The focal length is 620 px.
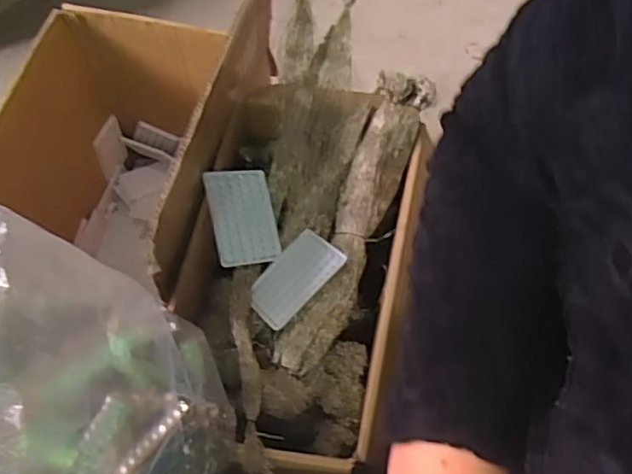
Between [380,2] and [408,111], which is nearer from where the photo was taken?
[408,111]

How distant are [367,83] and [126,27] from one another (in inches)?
26.69

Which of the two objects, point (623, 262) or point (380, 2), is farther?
point (380, 2)

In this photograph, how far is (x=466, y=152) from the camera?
334 mm

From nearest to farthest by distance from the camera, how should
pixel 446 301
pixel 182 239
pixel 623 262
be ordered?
pixel 623 262
pixel 446 301
pixel 182 239

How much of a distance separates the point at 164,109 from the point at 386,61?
585 millimetres

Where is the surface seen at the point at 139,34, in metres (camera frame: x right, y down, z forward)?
(-0.303, -0.346, 1.066)

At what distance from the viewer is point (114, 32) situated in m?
1.067

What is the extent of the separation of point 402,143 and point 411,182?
52 millimetres

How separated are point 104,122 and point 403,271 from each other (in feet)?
2.649

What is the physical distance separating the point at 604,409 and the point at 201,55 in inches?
40.61

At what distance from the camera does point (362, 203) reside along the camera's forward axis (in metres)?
0.832

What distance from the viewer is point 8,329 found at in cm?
46.7

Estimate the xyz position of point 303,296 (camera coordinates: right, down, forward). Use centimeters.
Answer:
(-1.7, 7.7, 80.0)

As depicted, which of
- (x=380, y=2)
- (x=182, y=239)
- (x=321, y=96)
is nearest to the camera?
(x=182, y=239)

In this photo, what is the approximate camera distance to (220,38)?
1034 mm

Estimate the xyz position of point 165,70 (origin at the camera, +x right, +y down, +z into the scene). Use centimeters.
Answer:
(-27.8, -30.8, 115.1)

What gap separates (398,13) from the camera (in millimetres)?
1655

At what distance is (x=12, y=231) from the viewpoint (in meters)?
0.579

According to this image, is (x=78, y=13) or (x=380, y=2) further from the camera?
(x=380, y=2)

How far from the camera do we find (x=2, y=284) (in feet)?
1.543

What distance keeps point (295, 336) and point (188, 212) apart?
0.702 ft

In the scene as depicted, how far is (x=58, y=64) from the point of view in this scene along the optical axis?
1.125m
